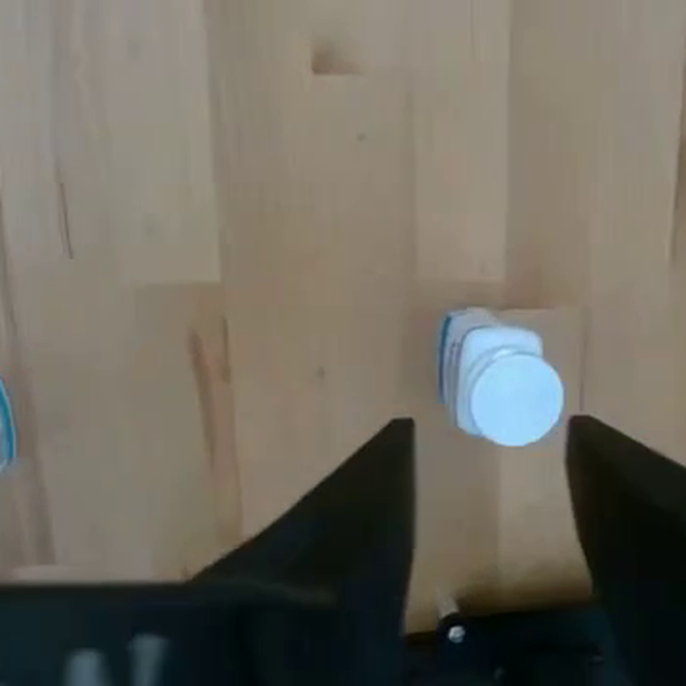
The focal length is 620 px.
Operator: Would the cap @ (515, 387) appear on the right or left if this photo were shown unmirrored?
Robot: Right
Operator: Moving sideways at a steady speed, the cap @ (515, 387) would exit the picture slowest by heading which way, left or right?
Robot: Left
